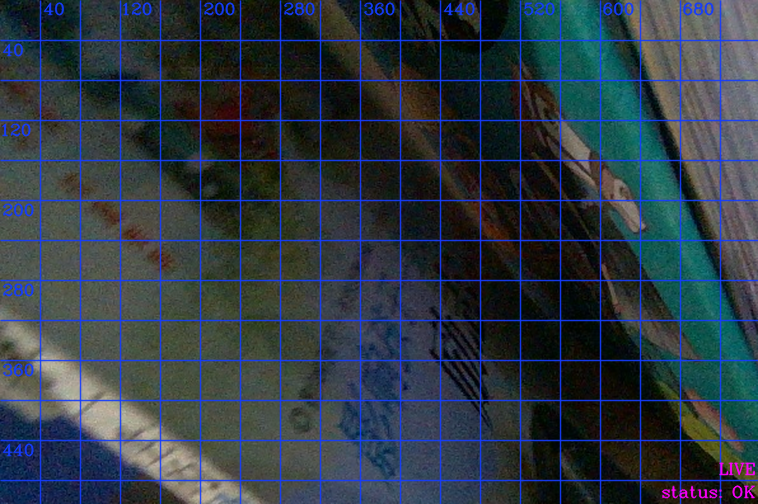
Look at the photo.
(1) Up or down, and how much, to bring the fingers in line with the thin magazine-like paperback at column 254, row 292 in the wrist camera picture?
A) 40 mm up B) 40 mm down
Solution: A
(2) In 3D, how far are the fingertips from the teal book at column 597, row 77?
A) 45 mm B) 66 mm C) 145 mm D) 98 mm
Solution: B
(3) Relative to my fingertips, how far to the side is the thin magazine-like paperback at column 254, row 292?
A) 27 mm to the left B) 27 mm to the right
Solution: A
